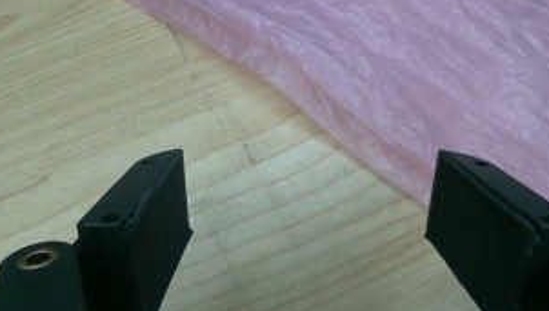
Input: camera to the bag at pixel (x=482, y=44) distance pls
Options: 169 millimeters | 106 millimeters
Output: 169 millimeters
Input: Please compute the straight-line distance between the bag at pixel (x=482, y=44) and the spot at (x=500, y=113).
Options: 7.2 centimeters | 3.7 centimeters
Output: 3.7 centimeters
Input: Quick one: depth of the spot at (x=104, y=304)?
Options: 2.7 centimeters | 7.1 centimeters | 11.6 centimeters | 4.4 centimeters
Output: 7.1 centimeters
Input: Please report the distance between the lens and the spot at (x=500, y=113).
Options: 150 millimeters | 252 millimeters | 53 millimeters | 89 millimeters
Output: 150 millimeters
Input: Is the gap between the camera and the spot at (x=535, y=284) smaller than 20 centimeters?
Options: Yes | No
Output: Yes
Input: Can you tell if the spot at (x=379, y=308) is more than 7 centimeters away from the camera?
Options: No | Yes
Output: Yes
